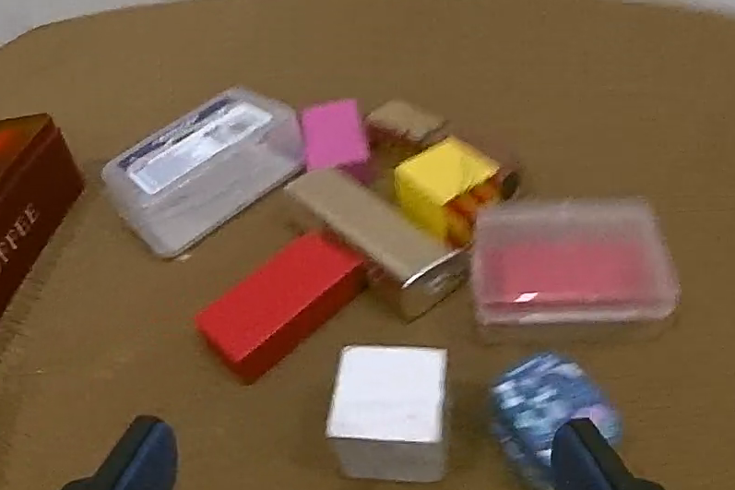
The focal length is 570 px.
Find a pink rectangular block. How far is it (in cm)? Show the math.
Pixel: (333, 131)
Edge pixels: (305, 149), (367, 139)
Apparent size = √((367 - 305)² + (149 - 139)²) = 63 px
Actual size ≈ 3.3 cm
Depth = focal length · actual size / apparent size = 570 · 3.3 / 63 = 29.9 cm
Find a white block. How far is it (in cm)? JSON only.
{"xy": [384, 426], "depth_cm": 15.8}
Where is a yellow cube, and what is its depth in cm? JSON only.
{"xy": [441, 185], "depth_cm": 23.6}
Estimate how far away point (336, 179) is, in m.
0.263
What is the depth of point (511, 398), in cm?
16.8
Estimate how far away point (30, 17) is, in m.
0.692
